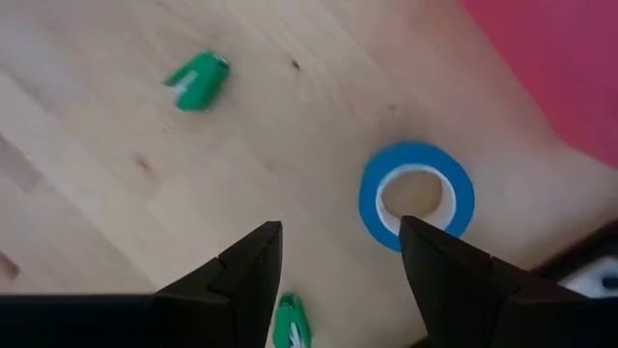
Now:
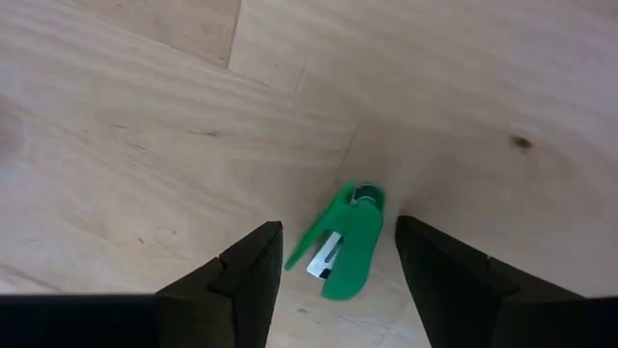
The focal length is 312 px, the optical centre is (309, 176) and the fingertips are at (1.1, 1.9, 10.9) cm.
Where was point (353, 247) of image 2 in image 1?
[199, 82]
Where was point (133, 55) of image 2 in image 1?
out of view
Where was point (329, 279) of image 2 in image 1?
[183, 98]
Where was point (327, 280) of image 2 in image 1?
[182, 98]
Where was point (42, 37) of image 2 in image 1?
out of view
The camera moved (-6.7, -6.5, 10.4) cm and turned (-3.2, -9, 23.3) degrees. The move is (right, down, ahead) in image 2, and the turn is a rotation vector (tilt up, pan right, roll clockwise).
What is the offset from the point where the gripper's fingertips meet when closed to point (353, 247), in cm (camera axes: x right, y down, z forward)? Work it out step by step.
Match in image 1: (199, 82)
Lens distortion: small
With the camera's turn undone = (199, 82) rotated by (3.2, 9, -23.3) degrees = (219, 108)
Parallax in y = 108 − 247 = -139 px
Pixels from centre = 108 − 176 = -68 px
Depth = (focal length × move down − pixels from centre × move ahead) / parallax = (312 × (-6.5) − (-68) × 10.4) / (-139) = (-2028 − (-707.2)) / (-139) = -1320.8 / (-139) = 9.5 cm
Right of the camera = (x − centre x) × depth / focal length = (353 − 309) × 9.5 / 312 = 1.3 cm
Down from the camera = (y − centre y) × depth / focal length = (247 − 176) × 9.5 / 312 = 2.2 cm
Offset = (right, down, depth) − fingertips = (1.3, 2.2, 9.5) − (1.1, 1.9, 10.9) = (0.2, 0.3, -1.4) cm
Between the fingers? yes
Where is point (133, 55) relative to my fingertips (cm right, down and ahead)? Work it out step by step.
Match in image 1: out of view, so can't triangulate
Estimated depth ≈ 9.9 cm
Right of the camera = (x − centre x) × depth / focal length = (133 − 309) × 9.9 / 312 = -5.6 cm
Down from the camera = (y − centre y) × depth / focal length = (55 − 176) × 9.9 / 312 = -3.8 cm
Offset = (right, down, depth) − fingertips = (-5.6, -3.8, 9.9) − (1.1, 1.9, 10.9) = (-6.7, -5.7, -1.0) cm
Between the fingers? no
